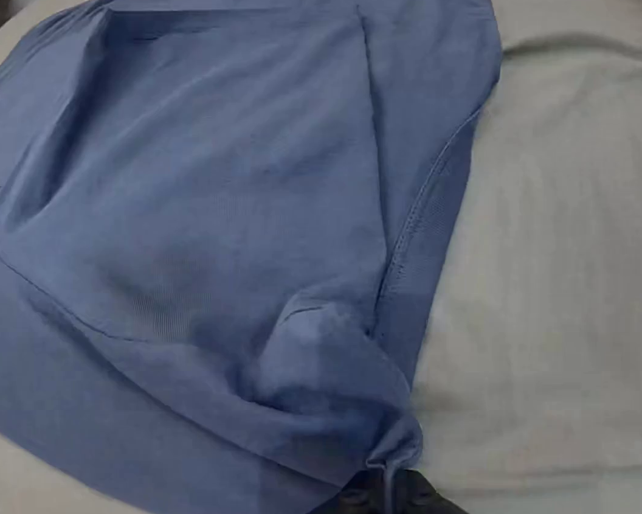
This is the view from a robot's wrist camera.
Let me check the distance from the spot at pixel (492,132) to the spot at pixel (158,132). Measure in millimeters. Number only.
Answer:
191
Tell me which of the spot at pixel (230,305) and the spot at pixel (315,40) is more distant from the lens.
Answer:
spot at pixel (315,40)
How far does the spot at pixel (492,132) lie from the point of view of this shot? Measure in millimeters. Number only.
Answer:
167
depth from camera for the spot at pixel (636,445)
Measure in millimeters. Number only.
Answer:
88
Which is more close to camera, the spot at pixel (479,309) or the spot at pixel (158,132)?
Answer:
spot at pixel (479,309)
What's the z-distance of the spot at pixel (636,324) from the camera? Measure in millimeters. Number only.
Answer:
111
Checking: how far is the spot at pixel (315,40) from the spot at pixel (636,324)? Measure in millimeters. Number only.
Answer:
233
I want to know how far the spot at pixel (230,305) is from the spot at pixel (636,445). Measure in millimeters. Number only.
Answer:
189
